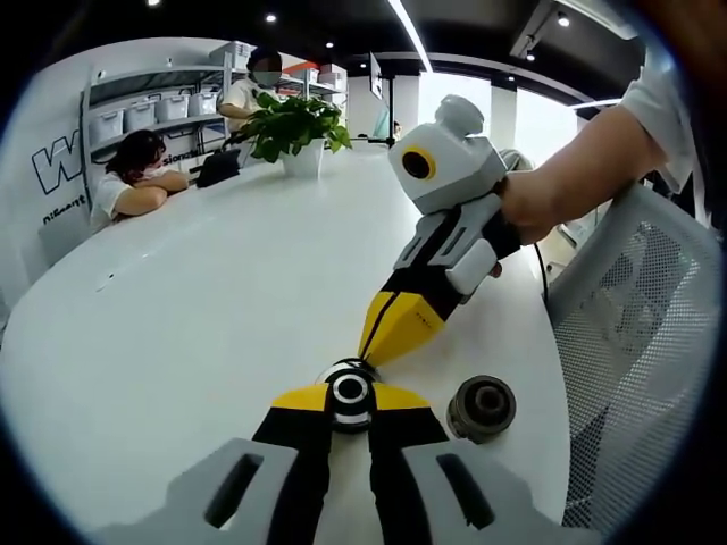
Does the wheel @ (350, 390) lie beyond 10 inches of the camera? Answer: no
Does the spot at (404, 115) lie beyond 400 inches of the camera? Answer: no
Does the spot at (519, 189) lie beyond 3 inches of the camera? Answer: yes
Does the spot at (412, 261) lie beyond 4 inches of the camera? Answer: yes
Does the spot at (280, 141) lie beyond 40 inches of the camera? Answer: no
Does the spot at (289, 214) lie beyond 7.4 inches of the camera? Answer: yes
